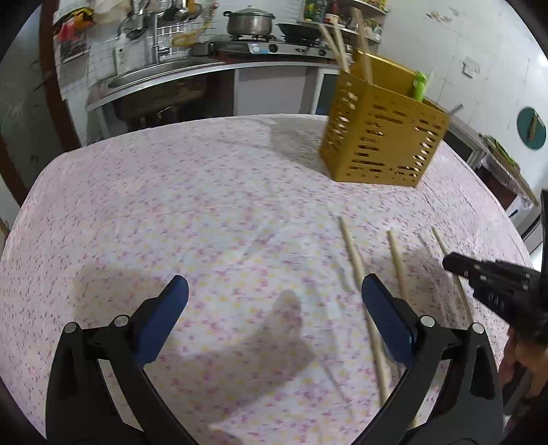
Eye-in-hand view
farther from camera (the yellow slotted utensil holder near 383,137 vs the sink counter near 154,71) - the sink counter
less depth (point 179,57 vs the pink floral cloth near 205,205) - the pink floral cloth near 205,205
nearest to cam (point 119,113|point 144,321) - point 144,321
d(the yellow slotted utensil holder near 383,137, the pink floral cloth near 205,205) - 21.2 centimetres
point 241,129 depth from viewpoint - 31.0 centimetres
